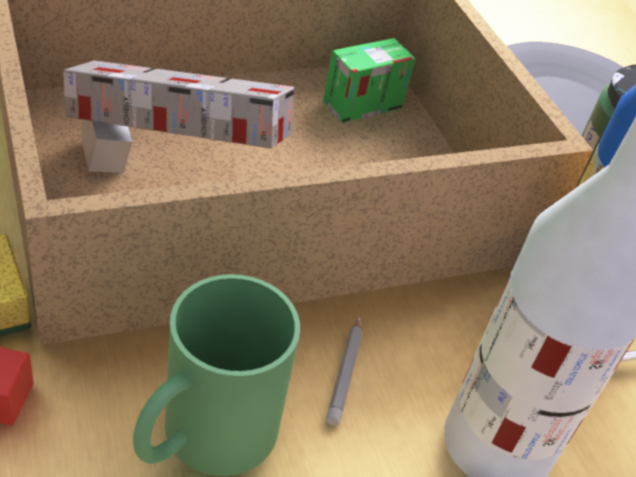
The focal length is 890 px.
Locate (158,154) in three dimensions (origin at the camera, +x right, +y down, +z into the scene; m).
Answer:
(-0.136, -0.071, 0.755)

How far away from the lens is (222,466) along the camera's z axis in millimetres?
546

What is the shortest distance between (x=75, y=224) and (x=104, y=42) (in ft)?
0.98

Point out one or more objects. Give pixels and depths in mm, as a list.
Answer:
- box (367, 79): 802 mm
- block (106, 146): 707 mm
- mug (216, 400): 498 mm

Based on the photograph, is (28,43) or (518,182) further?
(28,43)

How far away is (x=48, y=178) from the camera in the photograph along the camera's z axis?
2.345 feet

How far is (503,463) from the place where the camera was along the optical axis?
1.824 feet

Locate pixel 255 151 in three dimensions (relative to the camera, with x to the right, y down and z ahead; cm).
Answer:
(-5.5, -7.6, 77.7)

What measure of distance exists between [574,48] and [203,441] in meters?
0.63

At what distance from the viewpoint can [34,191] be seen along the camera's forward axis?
536 millimetres

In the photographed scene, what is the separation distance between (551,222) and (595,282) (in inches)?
1.55

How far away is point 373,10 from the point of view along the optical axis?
2.810 ft

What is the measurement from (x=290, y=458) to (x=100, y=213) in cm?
19.6

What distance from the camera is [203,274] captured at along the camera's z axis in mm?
607

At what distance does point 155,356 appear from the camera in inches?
24.05

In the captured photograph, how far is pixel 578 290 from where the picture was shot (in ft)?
1.47
